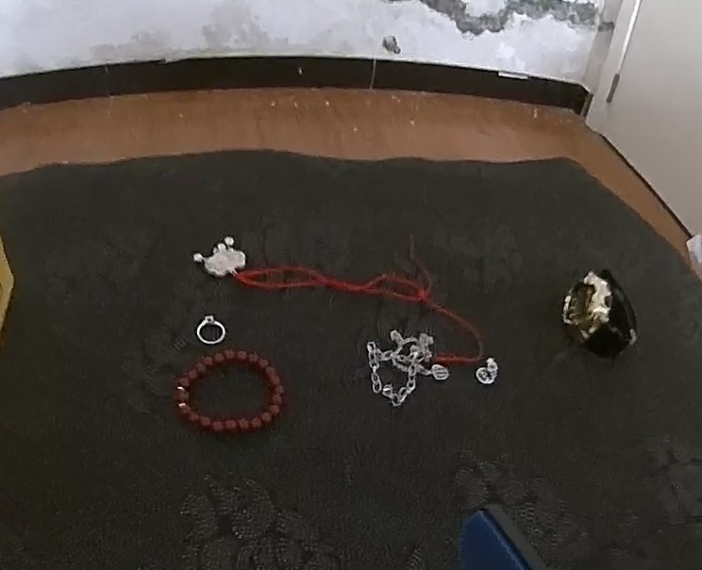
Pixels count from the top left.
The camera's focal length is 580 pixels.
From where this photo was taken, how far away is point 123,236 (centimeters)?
44.6 centimeters
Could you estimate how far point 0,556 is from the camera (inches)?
9.7 inches
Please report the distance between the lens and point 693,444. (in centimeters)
39.4 centimeters
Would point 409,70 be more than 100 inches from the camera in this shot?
no
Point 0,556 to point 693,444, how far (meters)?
0.491 meters
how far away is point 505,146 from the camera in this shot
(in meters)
1.658 meters
